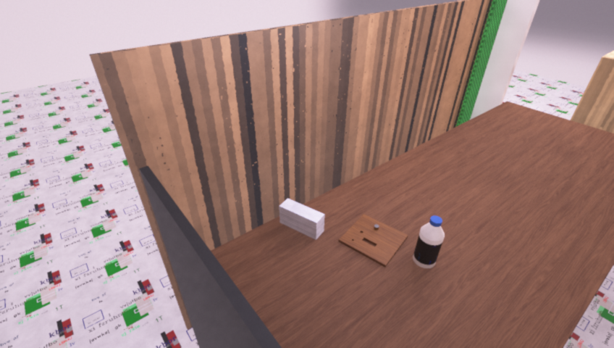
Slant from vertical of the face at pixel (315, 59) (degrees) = 0
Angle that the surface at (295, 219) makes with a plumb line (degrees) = 0
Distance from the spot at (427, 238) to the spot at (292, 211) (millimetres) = 400
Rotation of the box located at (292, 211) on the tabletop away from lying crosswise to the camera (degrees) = 33
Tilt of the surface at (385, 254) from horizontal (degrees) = 0
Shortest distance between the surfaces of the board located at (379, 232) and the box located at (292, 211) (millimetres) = 61
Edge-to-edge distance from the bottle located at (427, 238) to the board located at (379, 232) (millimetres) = 44
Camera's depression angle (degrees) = 35
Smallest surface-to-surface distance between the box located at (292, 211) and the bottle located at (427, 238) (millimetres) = 278
